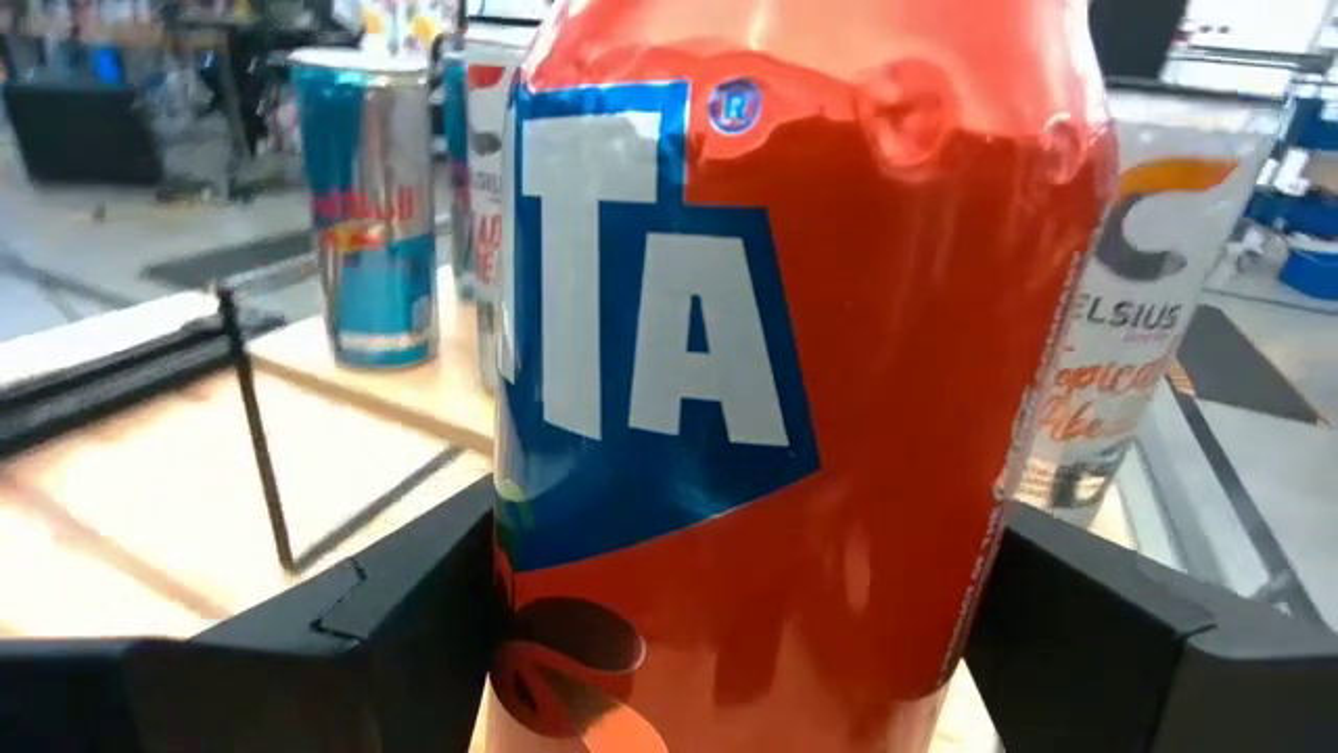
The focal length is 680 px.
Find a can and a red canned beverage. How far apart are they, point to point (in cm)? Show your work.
Can: at (360, 86), depth ≈ 26.4 cm
Red canned beverage: at (810, 174), depth ≈ 5.4 cm
Offset across the image ≈ 16.4 cm
Depth offset = 26.4 - 5.4 = 21.0 cm
Total distance = √(offset across the image² + depth offset²) = √(16.4² + 21.0²) = 26.6 cm
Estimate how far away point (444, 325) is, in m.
0.381
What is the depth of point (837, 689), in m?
0.071
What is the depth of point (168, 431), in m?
0.520
